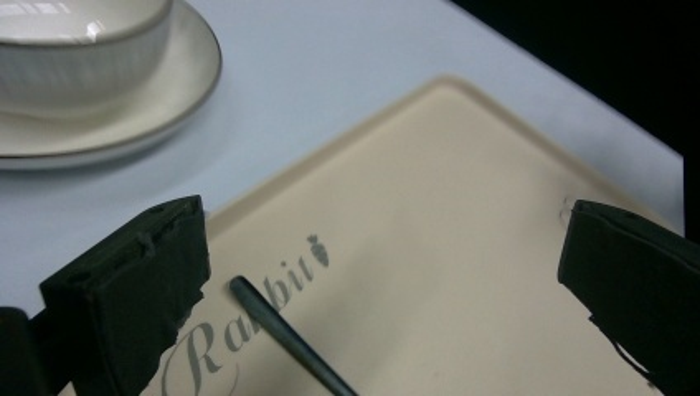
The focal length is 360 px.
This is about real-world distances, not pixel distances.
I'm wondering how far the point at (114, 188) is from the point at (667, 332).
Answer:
~8.5 inches.
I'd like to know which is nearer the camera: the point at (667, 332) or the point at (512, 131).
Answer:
The point at (667, 332).
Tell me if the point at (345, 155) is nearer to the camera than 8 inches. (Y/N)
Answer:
N.
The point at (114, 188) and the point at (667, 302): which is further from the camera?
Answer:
The point at (114, 188).
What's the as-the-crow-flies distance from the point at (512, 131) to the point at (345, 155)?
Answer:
~7.5 inches.
